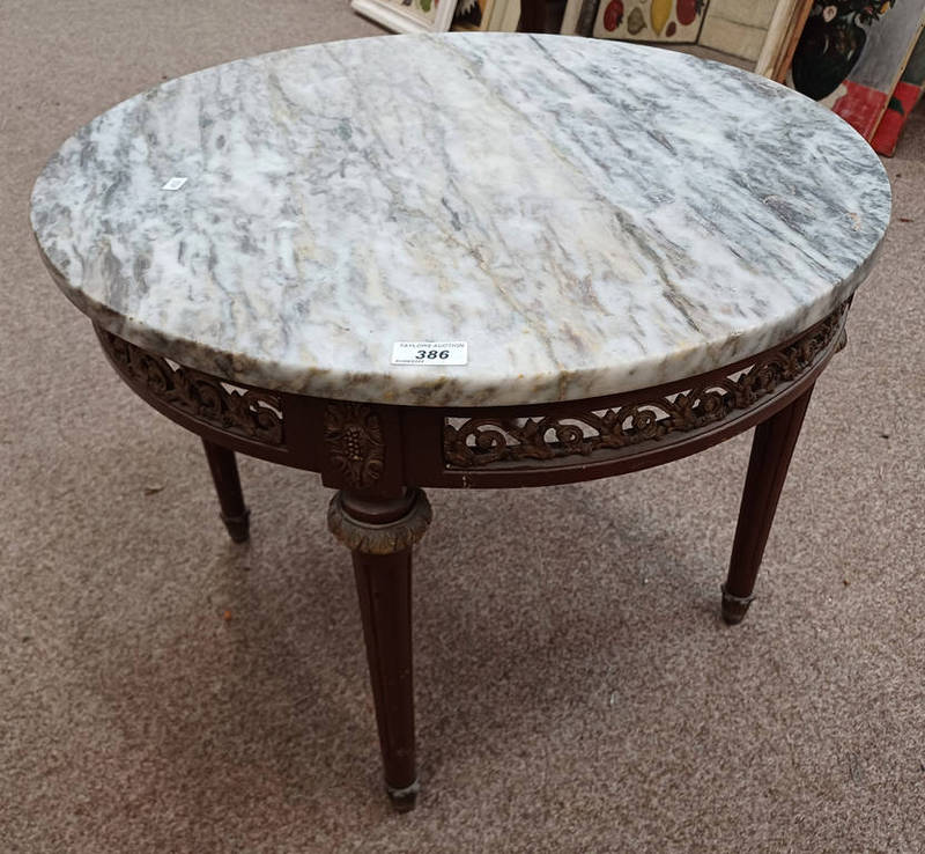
Is pixel (670, 500) nearer the camera than the grey veined marble slab at (465, 219), or is it the reverse?
Options: pixel (670, 500) | the grey veined marble slab at (465, 219)

the grey veined marble slab at (465, 219)

What's the distance to the table apron at (482, 433) from the camera position?
Options: 67 inches | 38 inches

38 inches

what's the real distance the reeded tapered leg at (386, 619) to the white auction label at (430, 353)
Options: 22 inches | 10 inches

10 inches

checking depth order, the white auction label at (430, 353) or the reeded tapered leg at (386, 619) nearer the camera?
Options: the white auction label | the reeded tapered leg

the white auction label

